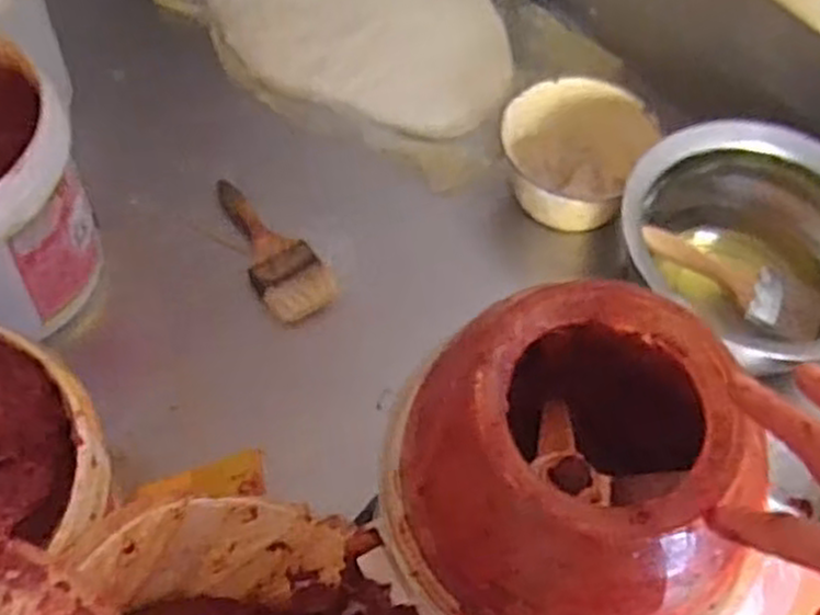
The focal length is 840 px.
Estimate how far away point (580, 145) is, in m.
0.85
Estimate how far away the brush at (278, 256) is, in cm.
87.1
